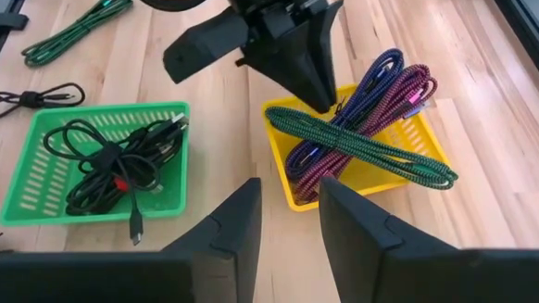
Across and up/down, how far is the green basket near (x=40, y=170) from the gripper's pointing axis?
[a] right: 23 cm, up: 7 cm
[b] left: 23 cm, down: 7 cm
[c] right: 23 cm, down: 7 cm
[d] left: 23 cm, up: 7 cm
b
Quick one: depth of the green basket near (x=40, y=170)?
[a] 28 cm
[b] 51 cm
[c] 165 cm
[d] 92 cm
a
